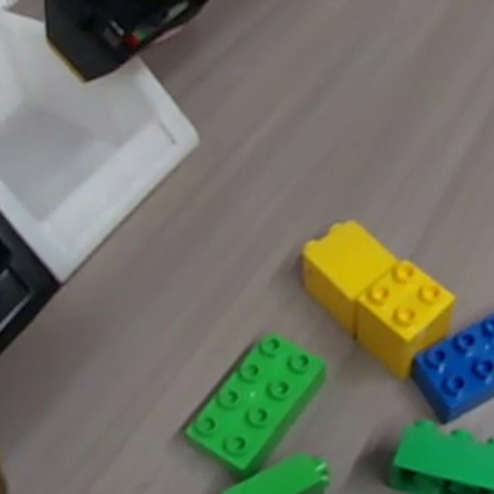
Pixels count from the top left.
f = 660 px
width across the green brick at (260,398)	3.5 cm
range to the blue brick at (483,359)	27.4 cm
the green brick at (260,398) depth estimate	27.6 cm
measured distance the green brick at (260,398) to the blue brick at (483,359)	10.0 cm
